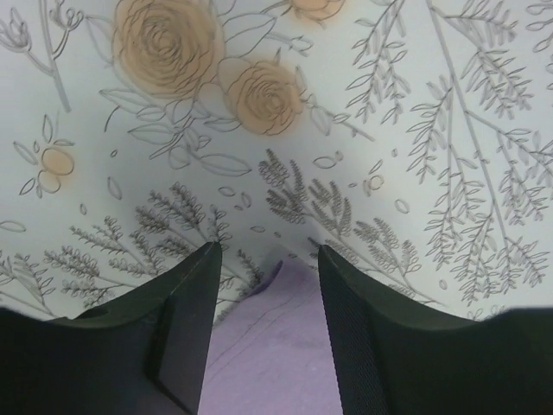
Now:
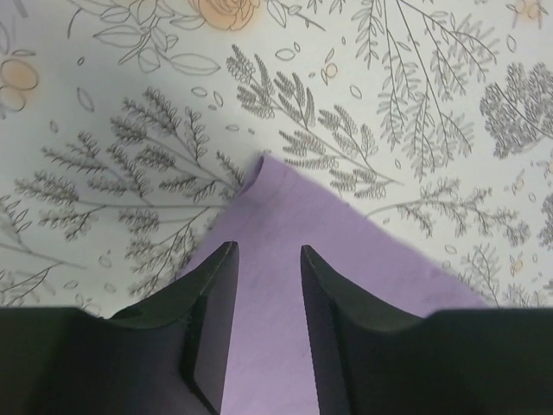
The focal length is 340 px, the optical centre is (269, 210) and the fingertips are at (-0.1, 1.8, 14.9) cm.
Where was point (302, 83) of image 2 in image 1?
[340, 192]
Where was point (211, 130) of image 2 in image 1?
[235, 228]
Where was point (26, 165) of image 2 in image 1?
[55, 240]
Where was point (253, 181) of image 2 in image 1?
[269, 283]
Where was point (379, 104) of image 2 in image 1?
[429, 221]
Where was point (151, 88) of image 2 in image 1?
[178, 184]
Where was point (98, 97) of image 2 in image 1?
[127, 187]
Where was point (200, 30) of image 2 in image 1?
[235, 133]
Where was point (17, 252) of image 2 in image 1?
[41, 311]
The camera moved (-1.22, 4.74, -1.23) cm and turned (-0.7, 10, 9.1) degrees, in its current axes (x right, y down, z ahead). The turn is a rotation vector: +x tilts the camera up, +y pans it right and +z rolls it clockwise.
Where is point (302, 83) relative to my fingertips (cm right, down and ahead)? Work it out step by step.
Match in image 1: (340, 192)
Lens distortion: small
Corrected for the turn = (340, 192) rotated by (0.7, -10, -9.1) degrees = (276, 182)
Parallax in y = 182 - 83 = 99 px
Pixels from centre = 182 - 210 = -28 px
Depth = (focal length · move down - pixels from centre · move ahead) / parallax = (340 · 4.74 - (-28) · (-1.23)) / 99 = (1611.6 - 34.44) / 99 = 1577.16 / 99 = 15.9 cm
Right of the camera = (x - centre x) · depth / focal length = (302 - 269) · 15.9 / 340 = 1.5 cm
Down from the camera = (y - centre y) · depth / focal length = (83 - 210) · 15.9 / 340 = -5.9 cm
Offset = (right, down, depth) - fingertips = (1.5, -5.9, 15.9) - (-0.1, 1.8, 14.9) = (1.6, -7.7, 1.0) cm
Would closing now pinch that exact spot? no
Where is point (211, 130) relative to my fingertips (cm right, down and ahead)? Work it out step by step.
Match in image 1: (235, 228)
Lens distortion: small
Corrected for the turn = (235, 228) rotated by (0.7, -10, -9.1) degrees = (177, 234)
Parallax in y = 234 - 130 = 104 px
Pixels from centre = 234 - 210 = 24 px
Depth = (focal length · move down - pixels from centre · move ahead) / parallax = (340 · 4.74 - 24 · (-1.23)) / 104 = (1611.6 - (-29.52)) / 104 = 1641.12 / 104 = 15.8 cm
Right of the camera = (x - centre x) · depth / focal length = (211 - 269) · 15.8 / 340 = -2.7 cm
Down from the camera = (y - centre y) · depth / focal length = (130 - 210) · 15.8 / 340 = -3.7 cm
Offset = (right, down, depth) - fingertips = (-2.7, -3.7, 15.8) - (-0.1, 1.8, 14.9) = (-2.6, -5.5, 0.9) cm
Would closing now pinch that exact spot? no
